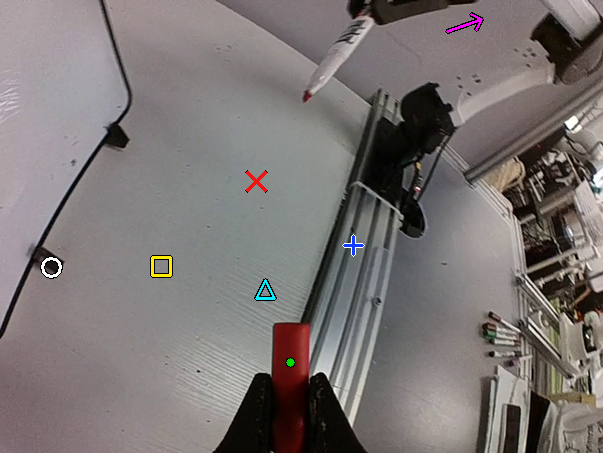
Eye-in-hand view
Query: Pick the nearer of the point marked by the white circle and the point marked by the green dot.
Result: The point marked by the green dot
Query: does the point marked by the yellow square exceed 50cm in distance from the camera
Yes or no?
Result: No
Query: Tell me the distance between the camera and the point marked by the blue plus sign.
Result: ~42.1cm
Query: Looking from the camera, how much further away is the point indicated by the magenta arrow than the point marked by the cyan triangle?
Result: ~11.7cm
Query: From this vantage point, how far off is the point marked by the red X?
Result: ~40.2cm
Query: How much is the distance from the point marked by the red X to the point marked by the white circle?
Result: ~25.9cm
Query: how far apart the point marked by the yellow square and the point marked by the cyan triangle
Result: ~11.4cm
